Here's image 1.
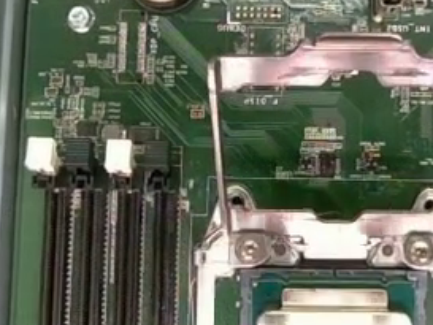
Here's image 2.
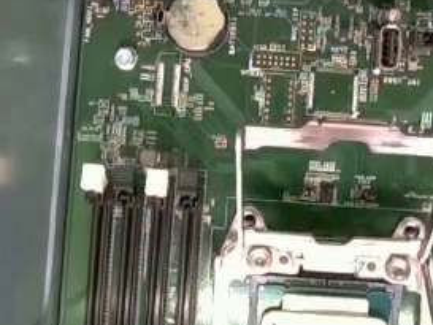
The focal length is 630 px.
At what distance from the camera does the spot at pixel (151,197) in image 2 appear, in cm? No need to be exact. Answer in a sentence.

The camera is separated from the spot at pixel (151,197) in image 2 by 21 cm.

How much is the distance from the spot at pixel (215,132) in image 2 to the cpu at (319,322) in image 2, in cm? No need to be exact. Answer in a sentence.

The 3D distance between the spot at pixel (215,132) in image 2 and the cpu at (319,322) in image 2 comes to 7 cm.

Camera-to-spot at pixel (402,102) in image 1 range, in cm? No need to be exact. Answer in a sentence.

Looking through the camera, the spot at pixel (402,102) in image 1 is about 18 cm away.

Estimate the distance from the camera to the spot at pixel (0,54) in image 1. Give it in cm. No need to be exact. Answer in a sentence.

The distance from the camera to the spot at pixel (0,54) in image 1 is 18 cm.

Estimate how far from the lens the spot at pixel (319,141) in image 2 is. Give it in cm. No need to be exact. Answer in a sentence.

The spot at pixel (319,141) in image 2 appears at a camera distance of 21 cm.

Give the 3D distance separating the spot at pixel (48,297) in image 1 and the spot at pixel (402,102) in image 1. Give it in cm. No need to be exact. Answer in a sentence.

Measured in 3D, the distance from the spot at pixel (48,297) in image 1 to the spot at pixel (402,102) in image 1 is 11 cm.

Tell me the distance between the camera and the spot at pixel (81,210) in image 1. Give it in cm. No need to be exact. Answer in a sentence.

Along the camera's viewing axis, the spot at pixel (81,210) in image 1 is 18 cm out.

